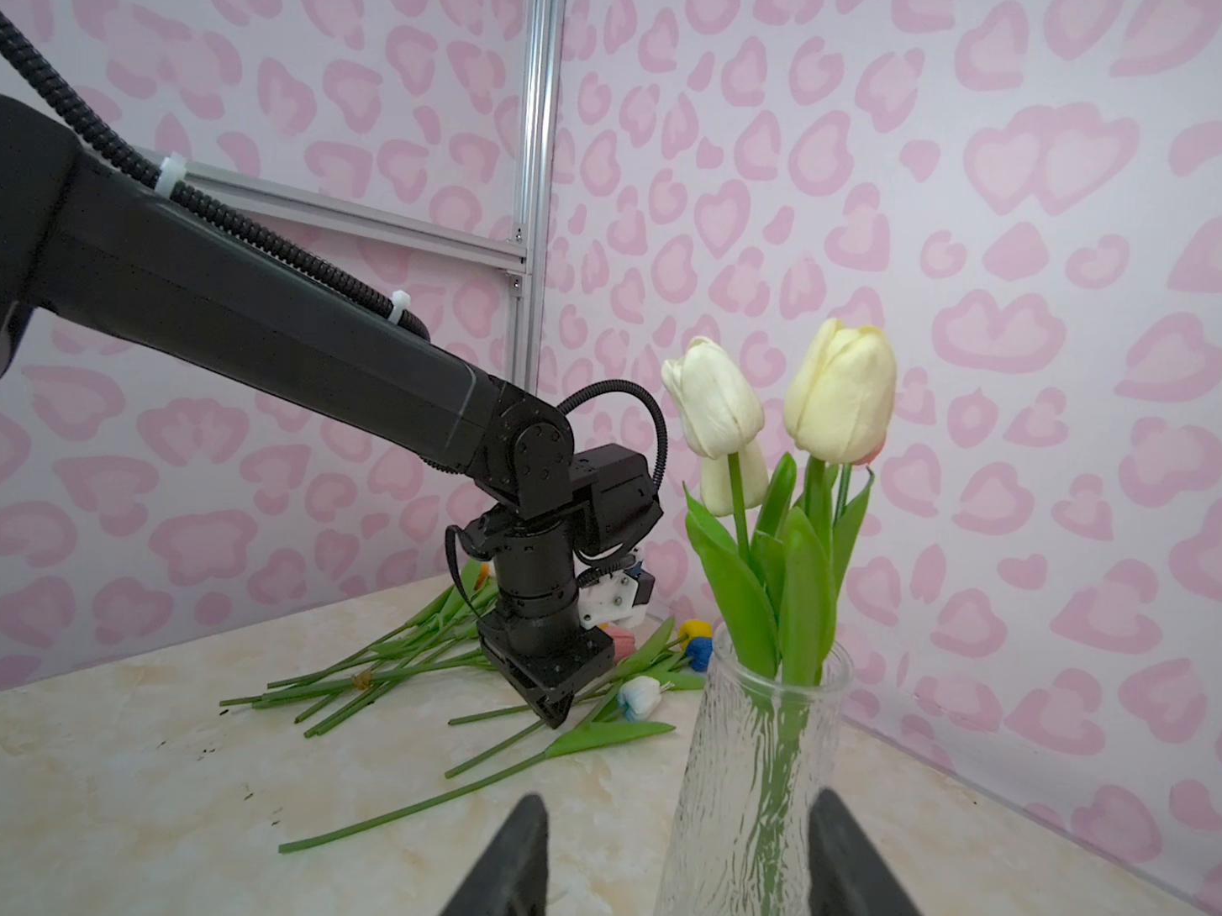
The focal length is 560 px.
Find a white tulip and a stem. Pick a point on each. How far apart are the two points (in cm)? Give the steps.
White tulip: pixel (845, 385), depth ≈ 18.6 cm
Stem: pixel (318, 840), depth ≈ 36.4 cm
Offset across the image ≈ 37.4 cm
Depth offset = 36.4 - 18.6 = 17.8 cm
Straight-line distance = √(offset across the image² + depth offset²) = √(37.4² + 17.8²) = 41.4 cm
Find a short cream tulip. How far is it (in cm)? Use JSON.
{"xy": [716, 465], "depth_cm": 24.7}
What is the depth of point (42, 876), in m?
0.320
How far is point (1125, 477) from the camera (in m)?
0.447
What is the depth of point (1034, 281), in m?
0.470
